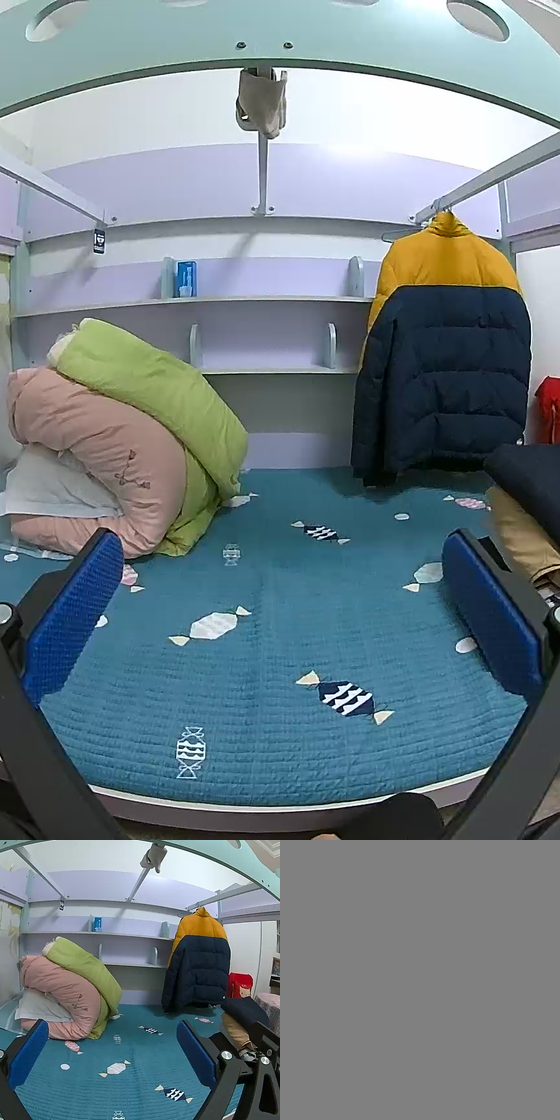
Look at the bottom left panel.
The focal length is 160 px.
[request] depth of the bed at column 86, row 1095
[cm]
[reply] 47.1 centimeters
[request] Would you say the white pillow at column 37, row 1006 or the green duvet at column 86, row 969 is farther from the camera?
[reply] The green duvet
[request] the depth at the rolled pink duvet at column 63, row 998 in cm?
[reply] 79.7 centimeters
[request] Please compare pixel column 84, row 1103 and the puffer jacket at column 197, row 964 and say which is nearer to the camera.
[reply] Pixel column 84, row 1103
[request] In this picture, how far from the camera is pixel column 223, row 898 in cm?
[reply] 89.3 centimeters
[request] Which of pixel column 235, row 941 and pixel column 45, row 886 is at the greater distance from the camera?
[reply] Pixel column 235, row 941
